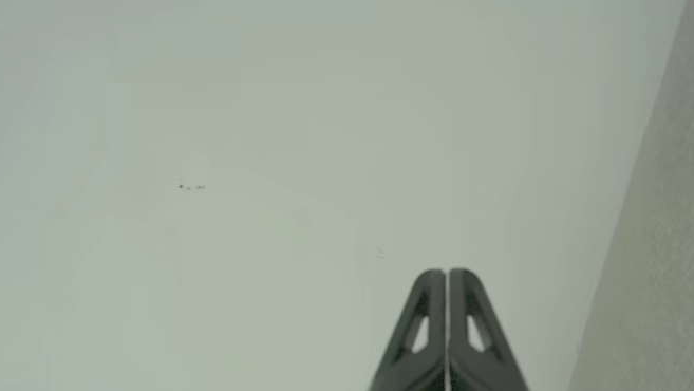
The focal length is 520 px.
Query: Tell me: the point at (624, 248) or the point at (29, 104), which is nearer the camera?
Result: Of the point at (624, 248) and the point at (29, 104), the camera is closer to the point at (624, 248).
Query: How do the point at (382, 262) and the point at (430, 52) compare, which is closer to the camera?
Result: Of the point at (382, 262) and the point at (430, 52), the camera is closer to the point at (430, 52).
Query: What distance separates the point at (29, 104) from the point at (624, 248)? In m, please.
Result: From the point at (29, 104) to the point at (624, 248) it is 0.657 meters.
